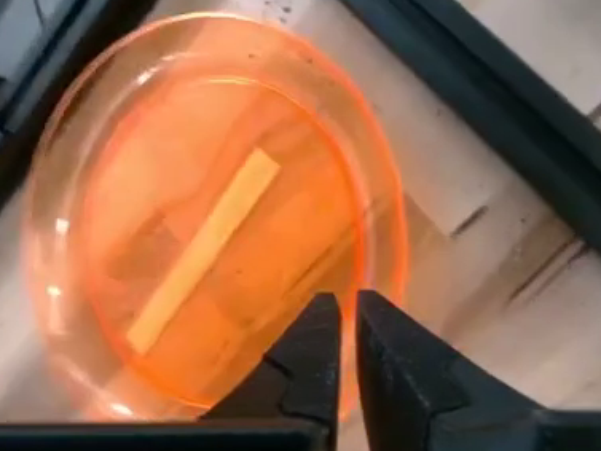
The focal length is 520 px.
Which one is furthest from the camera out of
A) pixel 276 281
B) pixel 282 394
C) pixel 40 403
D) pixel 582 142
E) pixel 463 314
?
pixel 40 403

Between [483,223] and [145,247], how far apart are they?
12.6 centimetres

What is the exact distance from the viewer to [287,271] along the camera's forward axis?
17.7 cm

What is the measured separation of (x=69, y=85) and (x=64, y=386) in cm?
12.8

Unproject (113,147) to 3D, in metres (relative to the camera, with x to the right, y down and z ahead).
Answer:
(-0.076, -0.032, 0.210)

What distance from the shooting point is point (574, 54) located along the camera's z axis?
0.14 meters

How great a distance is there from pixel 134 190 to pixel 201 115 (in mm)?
42

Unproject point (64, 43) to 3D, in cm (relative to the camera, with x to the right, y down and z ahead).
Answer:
(-9.2, -7.1, 20.0)

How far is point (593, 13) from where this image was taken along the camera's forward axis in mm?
140

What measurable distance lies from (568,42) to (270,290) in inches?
4.66

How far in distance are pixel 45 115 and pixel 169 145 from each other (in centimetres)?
5.6

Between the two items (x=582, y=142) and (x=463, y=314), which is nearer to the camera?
(x=582, y=142)

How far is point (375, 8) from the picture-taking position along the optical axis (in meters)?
0.15

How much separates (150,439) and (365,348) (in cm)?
5.6

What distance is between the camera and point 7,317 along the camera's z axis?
0.783 ft

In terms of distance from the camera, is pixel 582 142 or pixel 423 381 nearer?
pixel 423 381

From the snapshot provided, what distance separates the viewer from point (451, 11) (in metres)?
0.14

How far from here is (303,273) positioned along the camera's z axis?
0.17 metres

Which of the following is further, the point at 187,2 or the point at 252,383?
the point at 187,2

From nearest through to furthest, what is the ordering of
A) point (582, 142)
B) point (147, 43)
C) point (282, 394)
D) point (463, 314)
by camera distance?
point (282, 394)
point (582, 142)
point (463, 314)
point (147, 43)

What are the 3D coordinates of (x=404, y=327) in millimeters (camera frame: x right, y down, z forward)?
(17, 17, 85)

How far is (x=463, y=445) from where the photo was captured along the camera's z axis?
0.05m

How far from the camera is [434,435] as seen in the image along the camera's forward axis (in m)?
0.06
